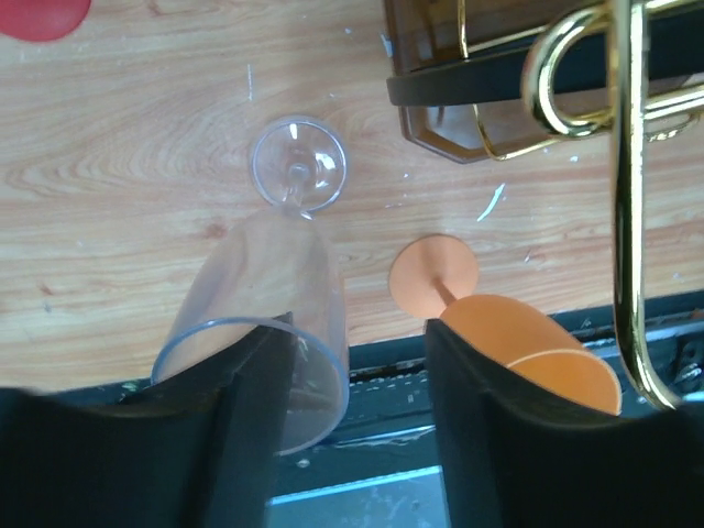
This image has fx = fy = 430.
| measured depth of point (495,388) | 8 centimetres. |
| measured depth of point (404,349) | 38 centimetres. |
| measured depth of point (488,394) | 8 centimetres. |
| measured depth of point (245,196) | 30 centimetres. |
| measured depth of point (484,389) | 8 centimetres. |
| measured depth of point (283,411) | 13 centimetres. |
